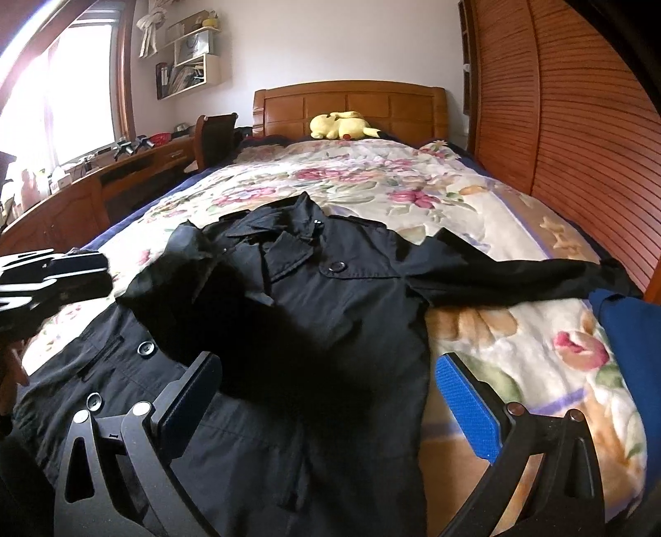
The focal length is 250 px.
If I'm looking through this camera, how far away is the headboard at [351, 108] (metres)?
1.511 metres
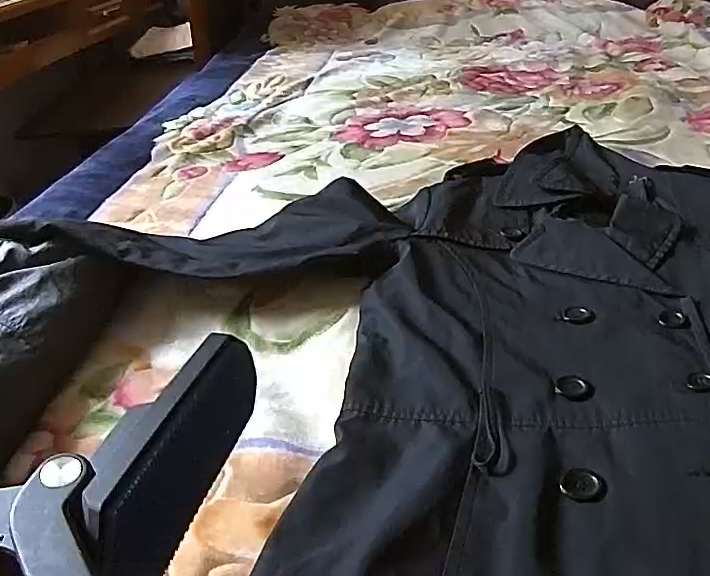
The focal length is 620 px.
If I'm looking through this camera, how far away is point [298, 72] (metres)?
1.227 metres
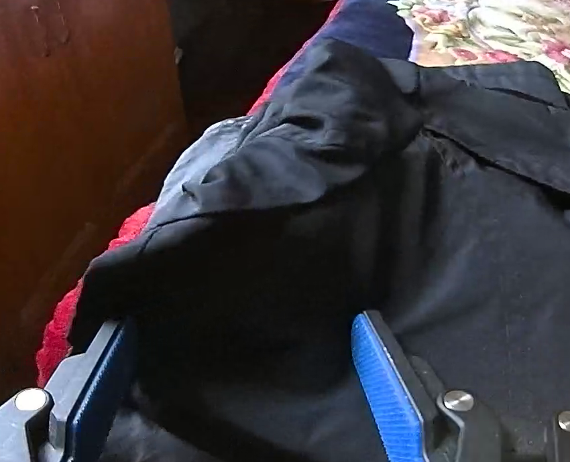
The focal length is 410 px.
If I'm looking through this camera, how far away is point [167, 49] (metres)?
0.910 metres
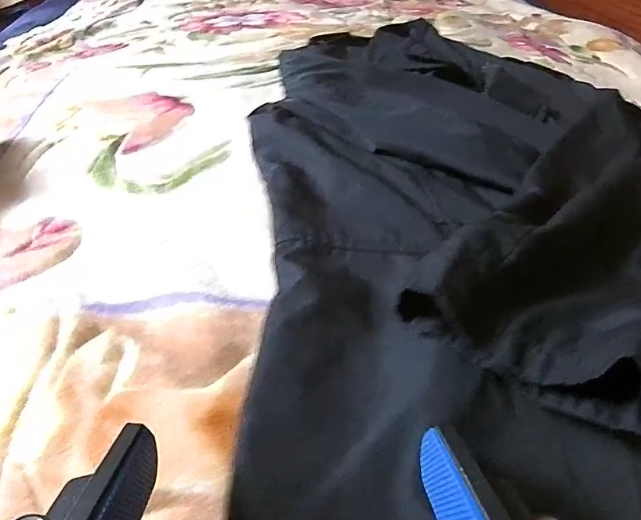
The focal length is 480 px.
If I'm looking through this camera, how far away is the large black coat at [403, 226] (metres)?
0.245 metres
